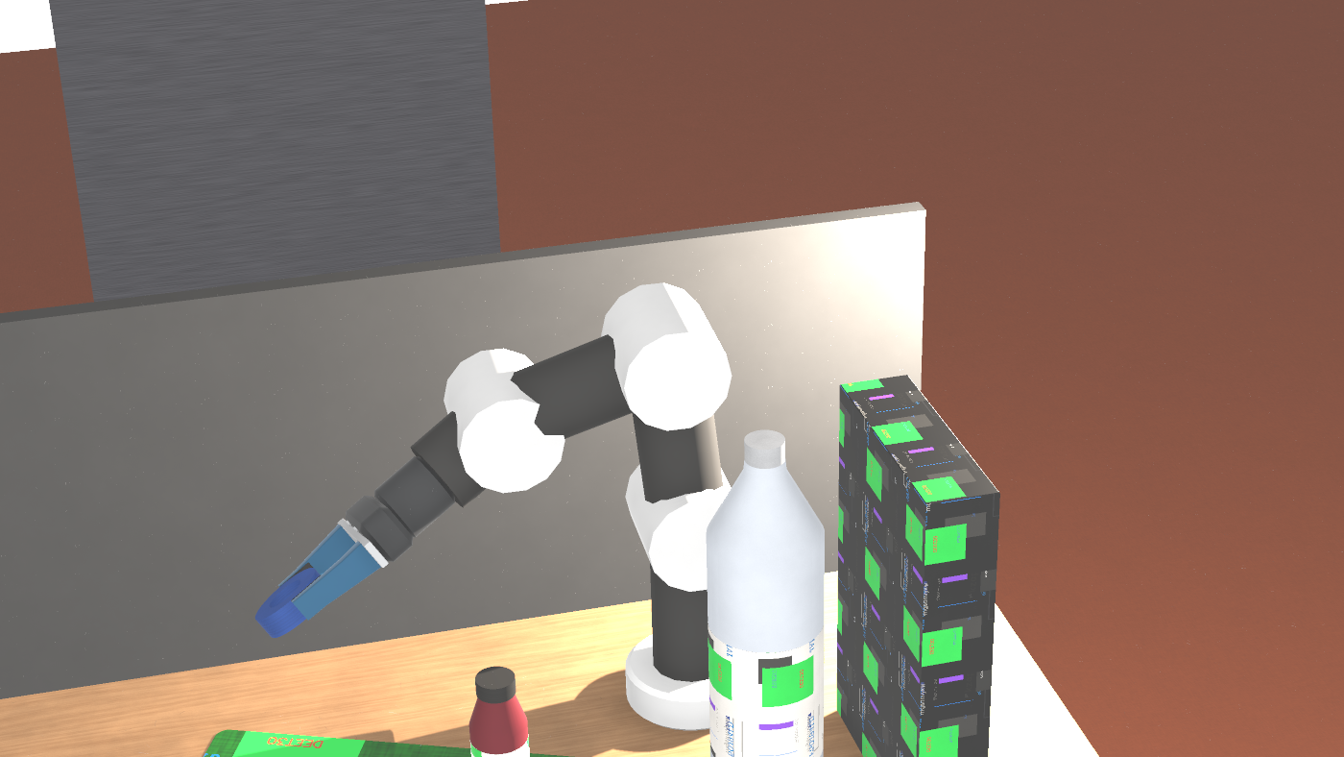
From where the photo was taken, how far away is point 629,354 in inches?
70.67

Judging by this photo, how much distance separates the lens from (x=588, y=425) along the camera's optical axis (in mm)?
1860

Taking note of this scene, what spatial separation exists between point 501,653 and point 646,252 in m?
0.380

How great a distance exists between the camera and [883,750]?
6.068 feet

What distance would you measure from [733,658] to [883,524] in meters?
0.150

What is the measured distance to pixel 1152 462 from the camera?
3.983m

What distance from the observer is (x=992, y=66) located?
568.5cm

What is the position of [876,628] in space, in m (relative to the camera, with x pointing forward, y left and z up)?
(1.824, -0.156, -0.191)

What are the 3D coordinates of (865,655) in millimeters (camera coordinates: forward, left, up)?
(1862, -151, -216)

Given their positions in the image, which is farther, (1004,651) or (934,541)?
(1004,651)

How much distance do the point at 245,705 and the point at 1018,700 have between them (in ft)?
2.110

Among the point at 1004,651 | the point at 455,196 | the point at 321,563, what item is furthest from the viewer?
the point at 455,196

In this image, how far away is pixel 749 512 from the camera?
5.686ft

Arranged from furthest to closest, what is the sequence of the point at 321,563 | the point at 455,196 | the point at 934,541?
the point at 455,196, the point at 321,563, the point at 934,541

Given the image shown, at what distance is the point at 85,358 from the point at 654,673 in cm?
56.2

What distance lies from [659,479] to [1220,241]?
10.253 ft

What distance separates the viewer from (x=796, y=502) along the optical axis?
5.712ft

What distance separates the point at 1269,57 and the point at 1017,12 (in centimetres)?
66.4

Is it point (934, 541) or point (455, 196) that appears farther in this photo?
point (455, 196)

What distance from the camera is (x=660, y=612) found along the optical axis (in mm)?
1928

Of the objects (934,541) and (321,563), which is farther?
(321,563)

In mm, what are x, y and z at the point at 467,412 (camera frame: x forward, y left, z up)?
(1862, 160, -27)

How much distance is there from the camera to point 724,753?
1.827m
